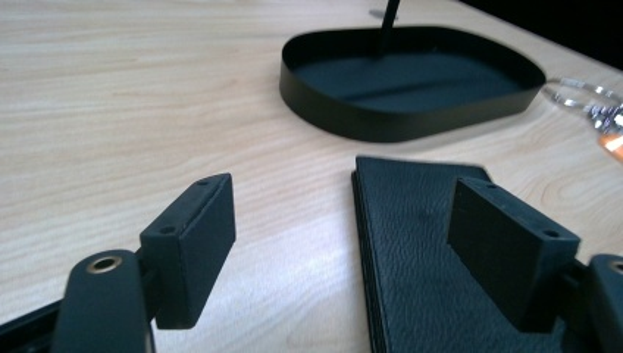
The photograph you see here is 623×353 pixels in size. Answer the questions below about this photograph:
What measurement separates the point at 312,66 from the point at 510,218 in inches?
11.34

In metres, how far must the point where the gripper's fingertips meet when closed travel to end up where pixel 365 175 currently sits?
0.100

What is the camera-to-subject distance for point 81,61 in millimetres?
273

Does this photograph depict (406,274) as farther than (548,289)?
Yes

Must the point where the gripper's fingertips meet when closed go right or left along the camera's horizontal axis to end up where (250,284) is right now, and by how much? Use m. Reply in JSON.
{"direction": "left", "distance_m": 0.039}

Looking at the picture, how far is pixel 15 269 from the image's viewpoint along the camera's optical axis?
0.141m

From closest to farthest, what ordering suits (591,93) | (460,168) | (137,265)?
(137,265)
(460,168)
(591,93)

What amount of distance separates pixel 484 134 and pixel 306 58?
18.6 cm

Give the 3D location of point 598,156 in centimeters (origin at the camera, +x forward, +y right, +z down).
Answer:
(28.8, 26.1, -1.8)

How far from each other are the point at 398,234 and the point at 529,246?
11.3 centimetres

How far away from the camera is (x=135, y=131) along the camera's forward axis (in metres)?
0.218

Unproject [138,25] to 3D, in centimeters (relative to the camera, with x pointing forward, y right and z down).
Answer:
(34.3, -18.7, -16.4)

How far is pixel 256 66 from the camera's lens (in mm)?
314

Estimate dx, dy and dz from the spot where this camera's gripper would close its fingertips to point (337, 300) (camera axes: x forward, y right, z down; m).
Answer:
(0.040, 0.003, 0.052)

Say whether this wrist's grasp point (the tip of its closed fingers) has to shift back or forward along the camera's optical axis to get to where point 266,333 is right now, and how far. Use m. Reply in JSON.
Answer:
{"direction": "forward", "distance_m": 0.024}

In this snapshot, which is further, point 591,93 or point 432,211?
point 591,93

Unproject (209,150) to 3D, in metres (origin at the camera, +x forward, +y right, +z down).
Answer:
(0.216, -0.069, -0.018)

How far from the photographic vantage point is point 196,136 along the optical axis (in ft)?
0.737

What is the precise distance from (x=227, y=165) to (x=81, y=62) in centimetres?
18.1

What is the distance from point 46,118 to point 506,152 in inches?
13.82

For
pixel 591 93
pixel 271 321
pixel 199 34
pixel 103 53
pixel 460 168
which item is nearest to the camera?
pixel 271 321

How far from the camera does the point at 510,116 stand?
0.318m

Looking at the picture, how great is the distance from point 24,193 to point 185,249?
0.535 feet

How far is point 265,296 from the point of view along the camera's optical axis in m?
0.149

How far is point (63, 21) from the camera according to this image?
32.3 centimetres

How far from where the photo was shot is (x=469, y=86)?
0.356m

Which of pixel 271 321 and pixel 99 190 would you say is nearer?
pixel 271 321
